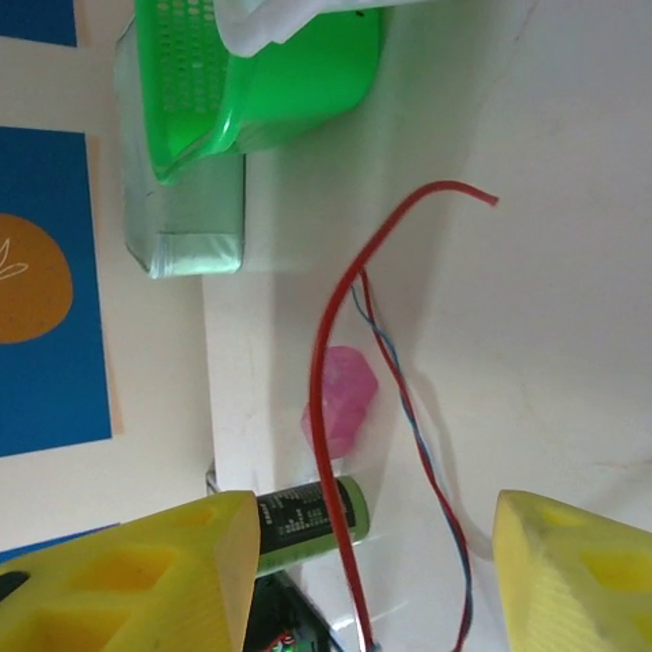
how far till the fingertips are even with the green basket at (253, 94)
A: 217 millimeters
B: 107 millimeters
A
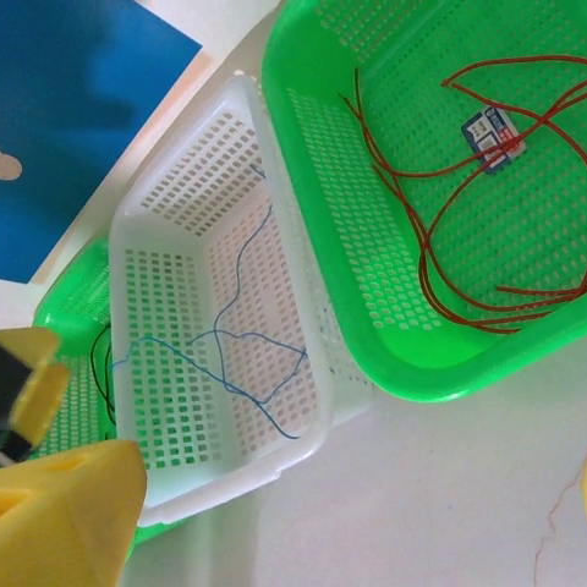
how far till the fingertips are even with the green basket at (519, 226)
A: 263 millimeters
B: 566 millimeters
A
